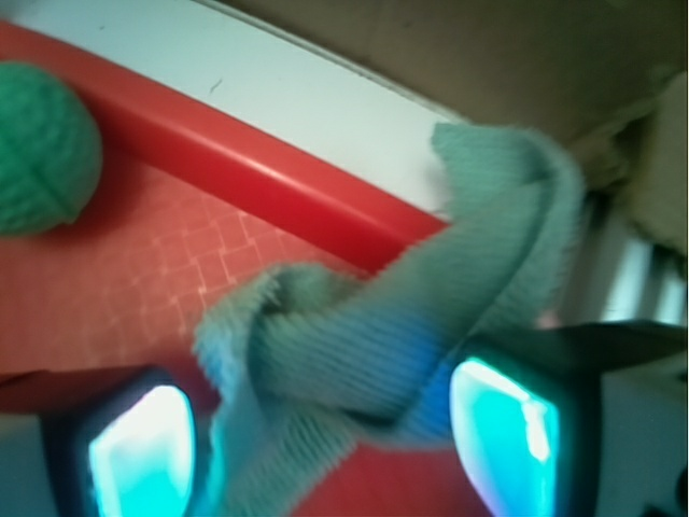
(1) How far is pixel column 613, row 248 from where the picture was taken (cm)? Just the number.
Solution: 10.1
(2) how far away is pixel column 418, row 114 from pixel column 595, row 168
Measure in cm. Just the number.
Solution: 5.8
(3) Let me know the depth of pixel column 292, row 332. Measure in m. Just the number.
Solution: 0.075
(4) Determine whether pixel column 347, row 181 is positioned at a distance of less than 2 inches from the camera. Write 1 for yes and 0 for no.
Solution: 0
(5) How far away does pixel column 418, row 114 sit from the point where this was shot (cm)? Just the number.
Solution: 11.9
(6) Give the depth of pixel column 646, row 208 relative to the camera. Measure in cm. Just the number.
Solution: 9.7
